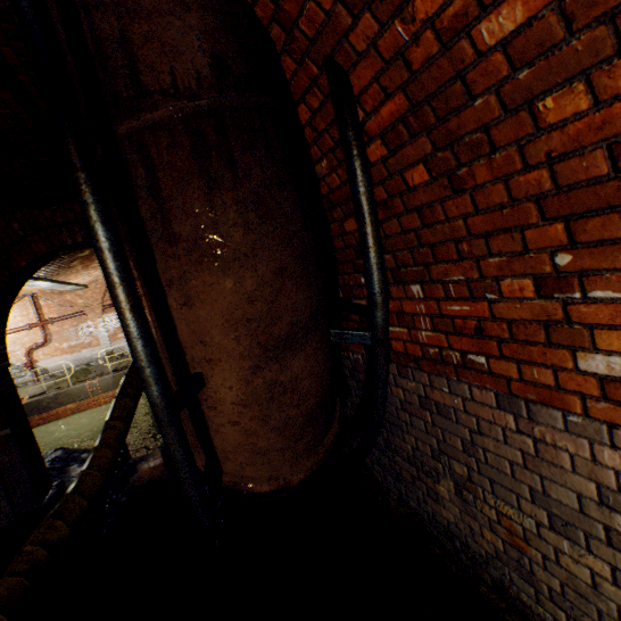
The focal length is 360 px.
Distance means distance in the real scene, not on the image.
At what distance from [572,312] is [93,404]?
19.3 meters

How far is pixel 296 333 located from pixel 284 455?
79 centimetres

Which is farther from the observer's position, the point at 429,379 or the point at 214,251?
the point at 429,379

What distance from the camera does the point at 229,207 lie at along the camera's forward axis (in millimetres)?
1467

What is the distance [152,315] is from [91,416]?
717 inches

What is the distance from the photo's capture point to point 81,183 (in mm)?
1193

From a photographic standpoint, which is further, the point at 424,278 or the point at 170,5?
the point at 424,278

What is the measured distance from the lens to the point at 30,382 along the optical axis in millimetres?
17157

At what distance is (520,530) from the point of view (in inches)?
74.9

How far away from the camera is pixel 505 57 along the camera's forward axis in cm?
111

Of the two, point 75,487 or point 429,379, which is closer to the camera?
point 429,379

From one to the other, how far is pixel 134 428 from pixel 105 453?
43.4 feet

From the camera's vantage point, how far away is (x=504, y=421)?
1.78 meters

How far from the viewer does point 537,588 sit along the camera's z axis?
1.91 metres

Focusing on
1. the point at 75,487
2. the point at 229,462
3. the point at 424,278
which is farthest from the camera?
the point at 75,487

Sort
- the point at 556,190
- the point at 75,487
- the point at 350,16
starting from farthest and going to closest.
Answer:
the point at 75,487 > the point at 350,16 > the point at 556,190

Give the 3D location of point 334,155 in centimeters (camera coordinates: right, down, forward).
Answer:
(12, -84, 200)

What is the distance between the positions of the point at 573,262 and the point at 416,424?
1.56m

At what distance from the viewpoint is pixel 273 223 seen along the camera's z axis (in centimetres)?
156

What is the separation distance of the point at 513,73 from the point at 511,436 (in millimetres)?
1484

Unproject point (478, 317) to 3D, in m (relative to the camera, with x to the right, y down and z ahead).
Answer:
(0.76, 0.04, 1.71)

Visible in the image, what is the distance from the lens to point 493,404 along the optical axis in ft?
5.94

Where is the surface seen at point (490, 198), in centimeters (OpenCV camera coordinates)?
(67, -41, 141)
